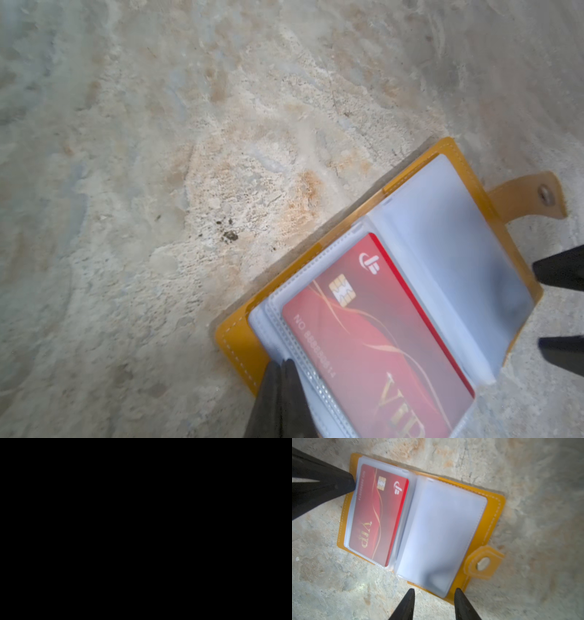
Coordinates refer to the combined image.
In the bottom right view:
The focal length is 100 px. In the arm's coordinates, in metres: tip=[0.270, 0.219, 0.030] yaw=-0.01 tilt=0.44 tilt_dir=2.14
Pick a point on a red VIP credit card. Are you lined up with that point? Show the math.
Red VIP credit card: at (377, 517)
Going straight down, the gripper lands at: (434, 588)
Error right in the image ≈ -0.059 m
Error up in the image ≈ 0.067 m
Image right, in the arm's axes = (cos(yaw), sin(yaw)) = (cos(-0.01), sin(-0.01)) = (1.000, -0.010)
Image up, in the arm's axes = (-sin(yaw), cos(yaw)) = (0.010, 1.000)
Move = error right · image right + error up · image up = -0.059 · (1.000, -0.010) + 0.067 · (0.010, 1.000) = (-0.058, 0.068) m
Goal = tip + move = (0.270, 0.219) + (-0.058, 0.068) = (0.212, 0.287) m
Length of the move = √((-0.058)² + 0.068²) = 0.089 m
Lined up (within 0.02 m)? 0.089 ≥ 0.02, so no
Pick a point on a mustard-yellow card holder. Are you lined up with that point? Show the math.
Mustard-yellow card holder: at (492, 509)
Going straight down, the gripper lands at: (434, 588)
Error right in the image ≈ 0.050 m
Error up in the image ≈ 0.073 m
Image right, in the arm's axes = (cos(yaw), sin(yaw)) = (cos(-0.01), sin(-0.01)) = (1.000, -0.010)
Image up, in the arm's axes = (-sin(yaw), cos(yaw)) = (0.010, 1.000)
Move = error right · image right + error up · image up = 0.050 · (1.000, -0.010) + 0.073 · (0.010, 1.000) = (0.051, 0.072) m
Goal = tip + move = (0.270, 0.219) + (0.051, 0.072) = (0.321, 0.291) m
Length of the move = √(0.051² + 0.072²) = 0.088 m
Lined up (within 0.02 m)? 0.088 ≥ 0.02, so no
